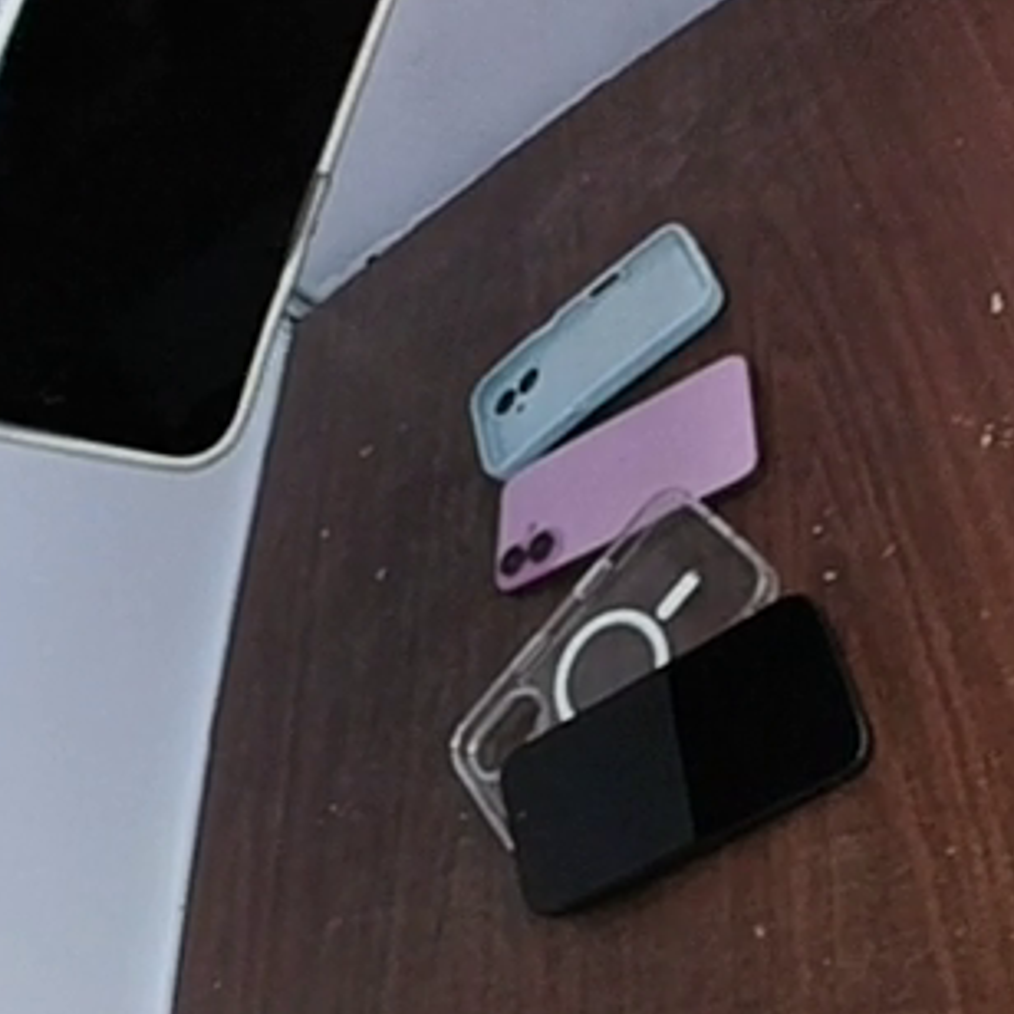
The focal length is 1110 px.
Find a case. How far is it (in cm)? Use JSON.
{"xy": [679, 577], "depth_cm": 44.5}
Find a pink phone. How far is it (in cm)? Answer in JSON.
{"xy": [686, 439], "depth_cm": 47.1}
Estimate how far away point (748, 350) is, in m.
0.48
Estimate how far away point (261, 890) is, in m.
0.57
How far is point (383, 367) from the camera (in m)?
0.73
